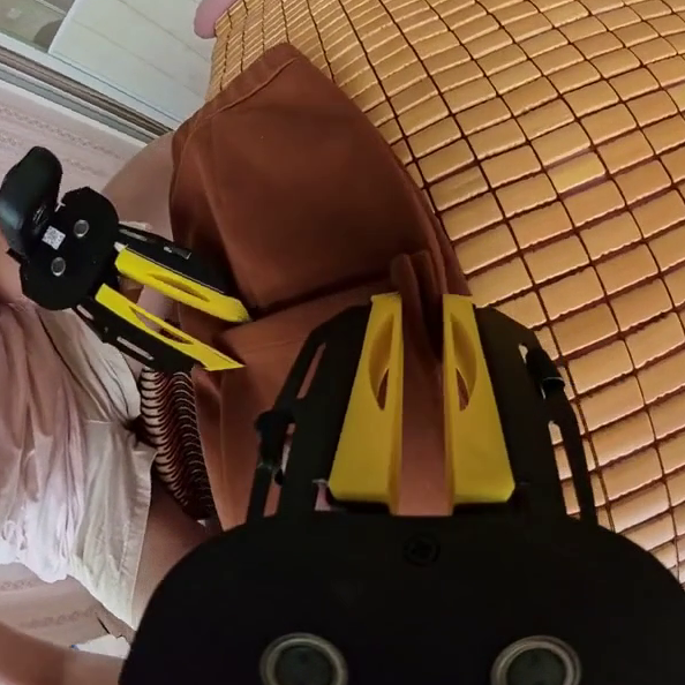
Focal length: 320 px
farther from camera (the surface at (397,78) vs the surface at (554,196)): the surface at (397,78)
greater camera distance (the surface at (657,58), the surface at (359,72)): the surface at (359,72)
the surface at (501,272) compared to the surface at (291,164), nearer: the surface at (501,272)
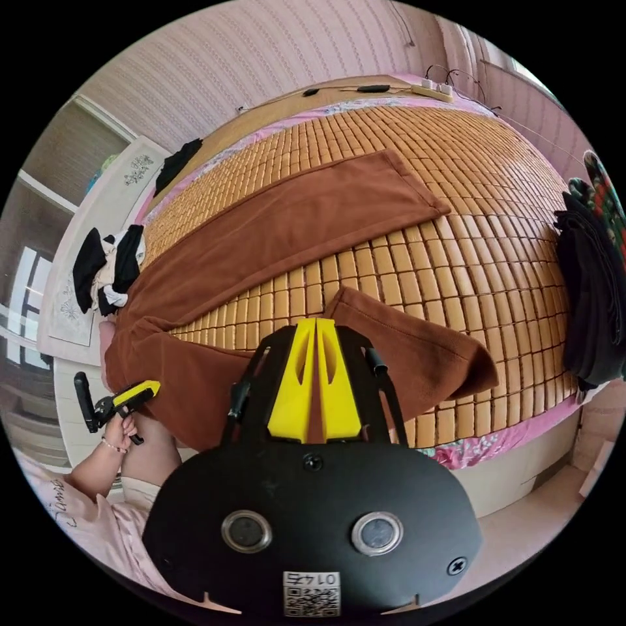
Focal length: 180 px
farther from camera (the surface at (474,334) vs the surface at (360,203)): the surface at (360,203)
greater camera distance (the surface at (169,300), the surface at (355,386)): the surface at (169,300)
the surface at (375,332) compared to the surface at (175,276), nearer: the surface at (375,332)
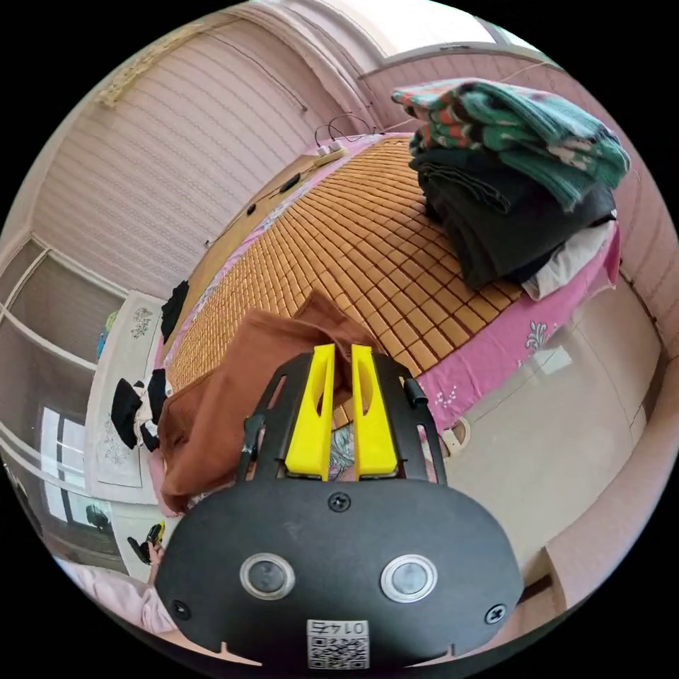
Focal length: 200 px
farther from camera (the surface at (391,439) vs the surface at (368,192)): the surface at (368,192)
greater camera distance (the surface at (387,255), the surface at (421,269)): the surface at (387,255)
the surface at (385,300) compared to the surface at (206,209), nearer: the surface at (385,300)
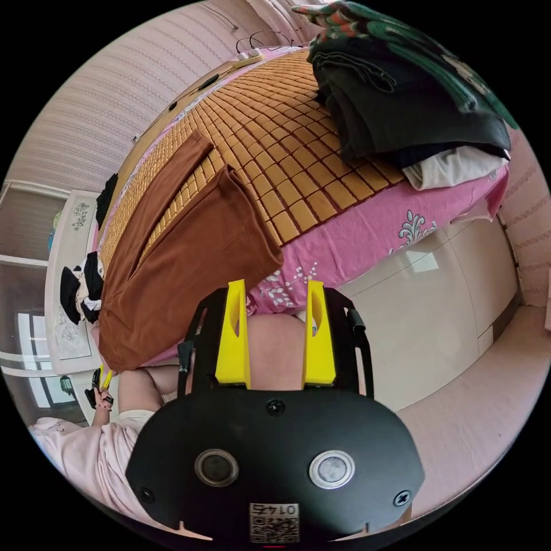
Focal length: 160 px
farther from camera (the surface at (281,193) vs the surface at (163,349)): the surface at (163,349)
greater camera distance (the surface at (209,256), the surface at (413,217)): the surface at (209,256)
the surface at (212,396) compared to the surface at (342,199), nearer: the surface at (212,396)
